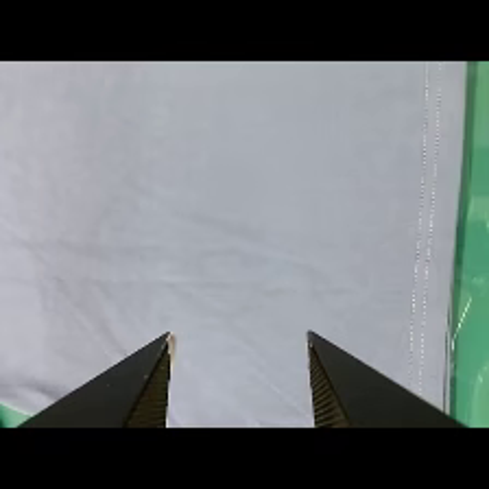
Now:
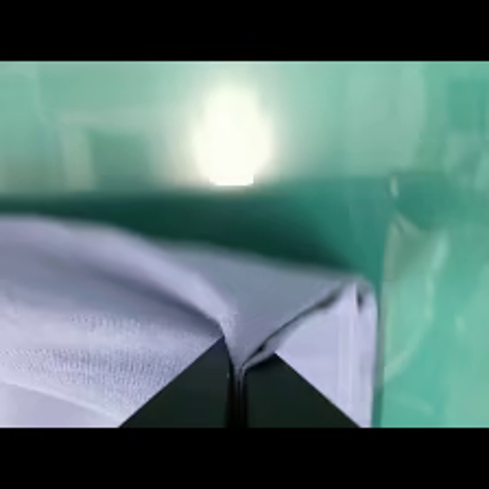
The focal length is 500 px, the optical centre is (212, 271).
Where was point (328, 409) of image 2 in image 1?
on the gripper
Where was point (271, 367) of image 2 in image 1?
on the gripper
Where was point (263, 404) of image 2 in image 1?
on the gripper
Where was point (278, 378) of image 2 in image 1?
on the gripper
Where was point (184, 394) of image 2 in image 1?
on the gripper
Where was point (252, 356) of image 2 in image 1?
on the gripper
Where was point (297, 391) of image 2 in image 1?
on the gripper
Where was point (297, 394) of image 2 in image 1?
on the gripper
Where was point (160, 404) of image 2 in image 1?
on the gripper
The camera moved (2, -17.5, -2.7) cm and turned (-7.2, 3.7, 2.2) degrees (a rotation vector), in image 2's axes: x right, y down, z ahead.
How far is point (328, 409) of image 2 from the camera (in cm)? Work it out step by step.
In image 1: it moves with the camera, so can't triangulate
Depth ≈ 11.0 cm
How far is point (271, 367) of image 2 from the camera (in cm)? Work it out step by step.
In image 1: it moves with the camera, so can't triangulate
Depth ≈ 13.4 cm
